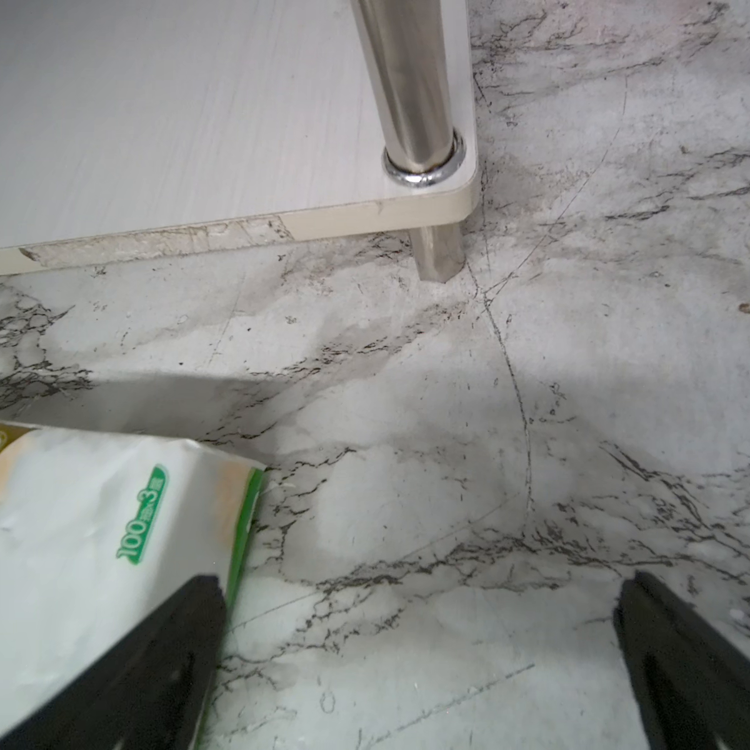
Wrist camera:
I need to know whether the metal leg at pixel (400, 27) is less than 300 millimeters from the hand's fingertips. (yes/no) yes
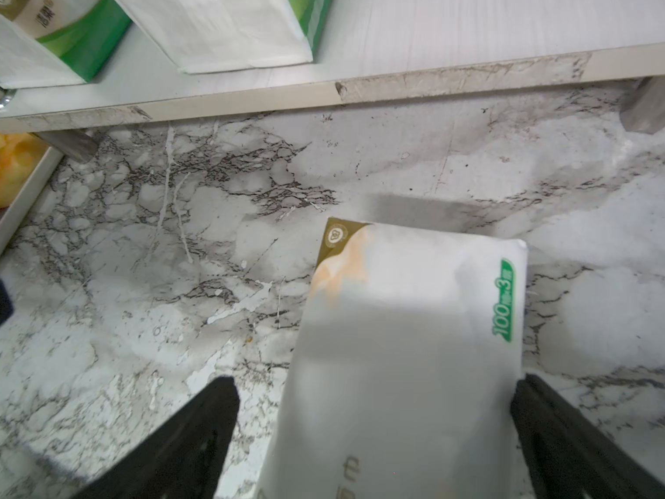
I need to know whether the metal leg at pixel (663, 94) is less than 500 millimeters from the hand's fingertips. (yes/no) yes
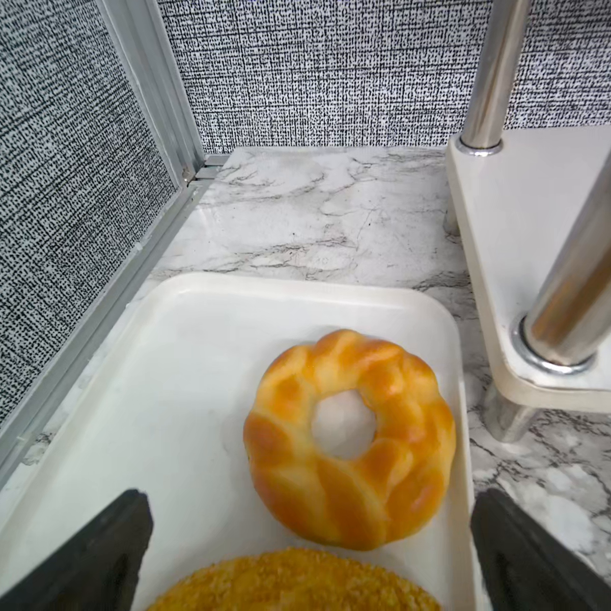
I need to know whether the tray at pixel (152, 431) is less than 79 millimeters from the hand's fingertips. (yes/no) no
